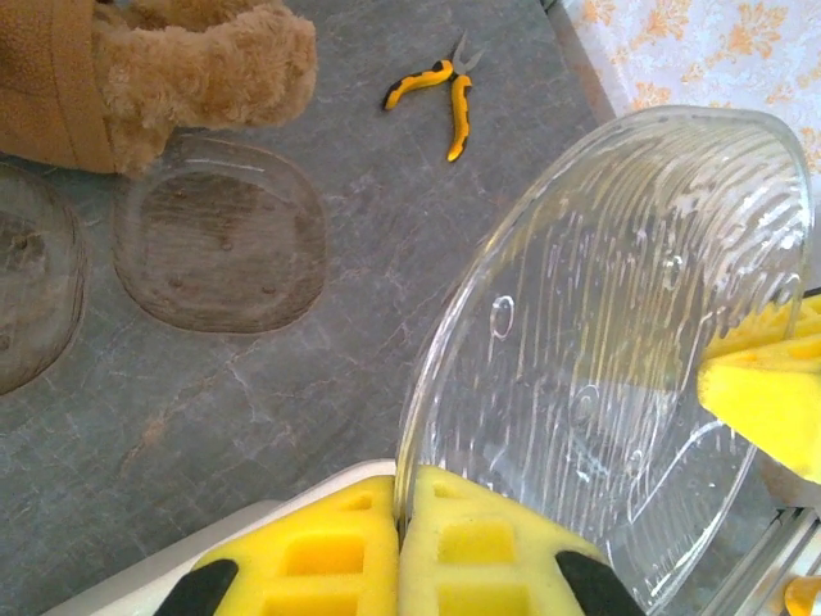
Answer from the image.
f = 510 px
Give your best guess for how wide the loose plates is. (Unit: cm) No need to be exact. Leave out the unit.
15

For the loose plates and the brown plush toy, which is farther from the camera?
loose plates

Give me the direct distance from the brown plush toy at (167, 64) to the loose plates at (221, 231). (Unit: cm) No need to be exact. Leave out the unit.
12

